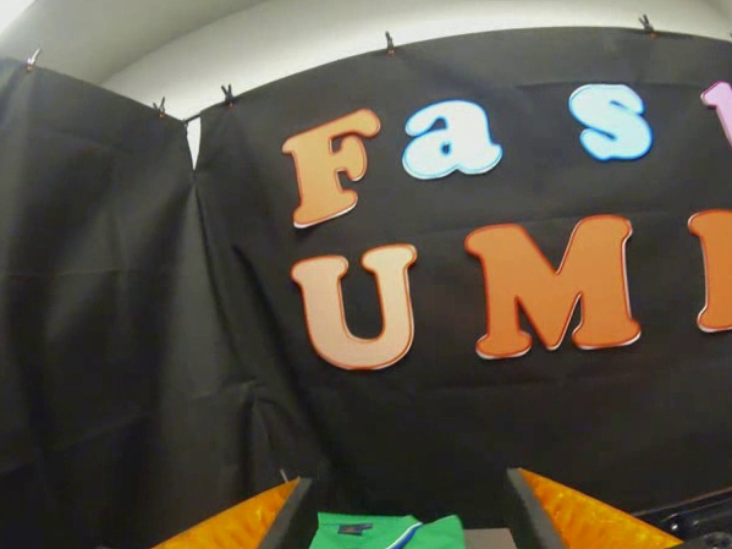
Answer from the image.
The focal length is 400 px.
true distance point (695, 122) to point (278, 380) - 1.47 metres
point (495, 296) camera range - 0.88 metres
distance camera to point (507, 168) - 0.90 metres
